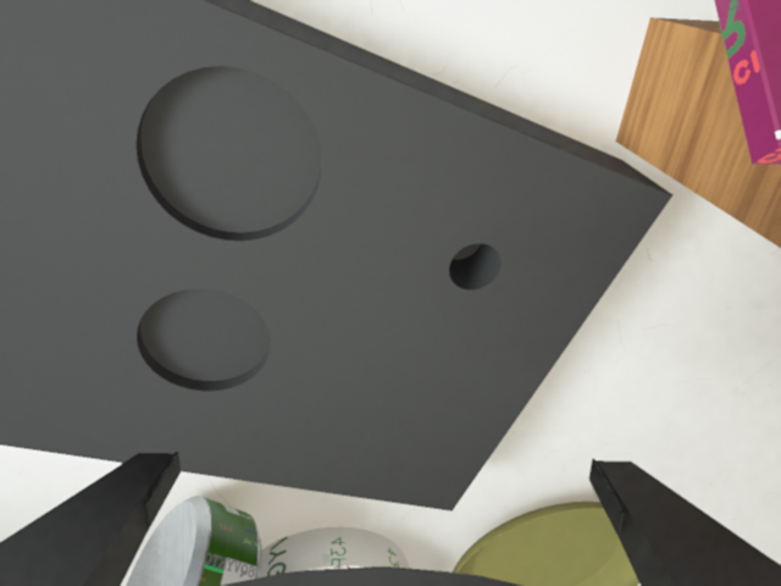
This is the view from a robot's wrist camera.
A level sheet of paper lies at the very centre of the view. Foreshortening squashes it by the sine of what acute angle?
56 degrees
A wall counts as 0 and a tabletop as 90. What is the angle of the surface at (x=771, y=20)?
44 degrees
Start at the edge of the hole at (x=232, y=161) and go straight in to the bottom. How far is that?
0.006 m
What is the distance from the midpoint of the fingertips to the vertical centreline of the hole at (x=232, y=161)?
0.045 m
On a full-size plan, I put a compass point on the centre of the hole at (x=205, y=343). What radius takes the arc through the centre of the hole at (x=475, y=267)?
0.100 m
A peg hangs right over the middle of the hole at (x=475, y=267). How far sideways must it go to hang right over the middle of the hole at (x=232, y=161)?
0.089 m
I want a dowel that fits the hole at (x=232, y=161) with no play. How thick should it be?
0.053 m
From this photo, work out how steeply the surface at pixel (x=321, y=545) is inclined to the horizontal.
84 degrees
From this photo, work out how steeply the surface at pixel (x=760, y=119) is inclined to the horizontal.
90 degrees
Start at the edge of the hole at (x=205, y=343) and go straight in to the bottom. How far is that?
0.006 m
